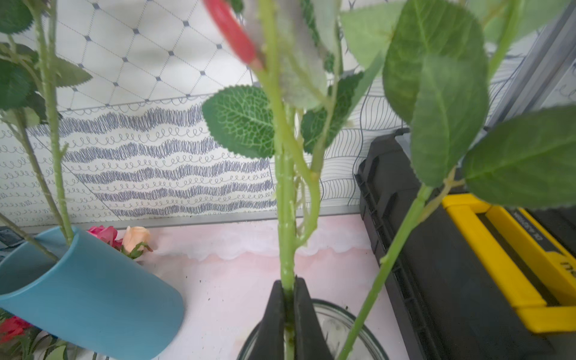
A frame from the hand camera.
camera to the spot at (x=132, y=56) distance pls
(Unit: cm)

Its depth is about 28.1 centimeters.

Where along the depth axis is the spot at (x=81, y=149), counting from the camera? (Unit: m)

Estimated at 0.381 meters.

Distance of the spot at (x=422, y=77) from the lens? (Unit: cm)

The camera is 7.4 centimeters from the spot at (x=422, y=77).

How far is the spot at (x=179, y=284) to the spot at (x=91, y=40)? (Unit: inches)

About 14.9 inches apart.

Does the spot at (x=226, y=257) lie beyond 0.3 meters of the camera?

Yes.

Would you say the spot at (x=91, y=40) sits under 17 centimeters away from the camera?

No.

